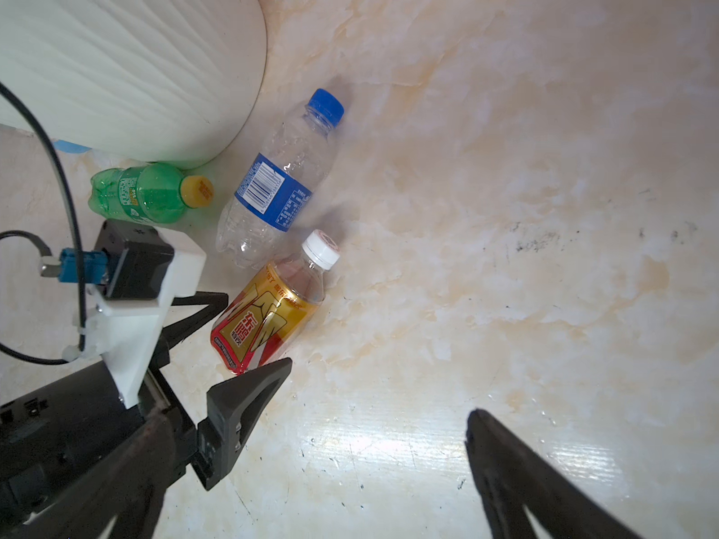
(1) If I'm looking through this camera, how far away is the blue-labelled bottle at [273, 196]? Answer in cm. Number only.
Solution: 24.5
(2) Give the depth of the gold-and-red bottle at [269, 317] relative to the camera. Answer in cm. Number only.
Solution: 23.7
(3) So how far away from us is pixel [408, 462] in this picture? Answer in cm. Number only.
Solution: 25.9
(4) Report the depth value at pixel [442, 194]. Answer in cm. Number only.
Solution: 25.1
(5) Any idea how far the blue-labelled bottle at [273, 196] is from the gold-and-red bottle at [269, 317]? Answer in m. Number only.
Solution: 0.093
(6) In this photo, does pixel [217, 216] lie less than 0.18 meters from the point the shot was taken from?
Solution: No.
